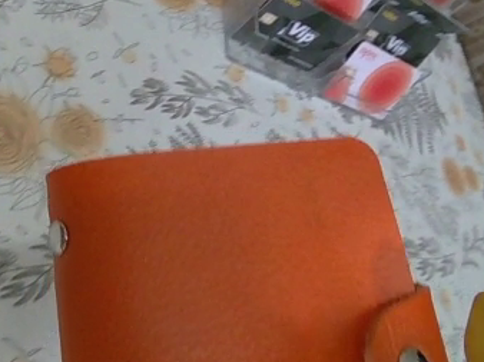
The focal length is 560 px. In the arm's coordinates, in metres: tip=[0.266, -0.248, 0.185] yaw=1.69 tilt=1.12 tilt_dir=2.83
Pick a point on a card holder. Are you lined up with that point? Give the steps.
Card holder: pixel (249, 324)
Where the gripper would land if lowered straight down: (170, 331)
Error right in the picture ≈ 0.014 m
Error up in the picture ≈ 0.002 m
Picture right, in the arm's axes = (cos(yaw), sin(yaw)) = (cos(1.69), sin(1.69)) = (-0.119, 0.993)
Picture up, in the arm's axes = (-sin(yaw), cos(yaw)) = (-0.993, -0.119)
Move = error right × picture right + error up × picture up = 0.014 × (-0.119, 0.993) + 0.002 × (-0.993, -0.119) = (-0.004, 0.014) m
New position = tip + move = (0.266, -0.248) + (-0.004, 0.014) = (0.262, -0.234) m
Distance to move = √((-0.004)² + 0.014²) = 0.015 m
Lined up (within 0.02 m)? 0.015 < 0.02, so yes
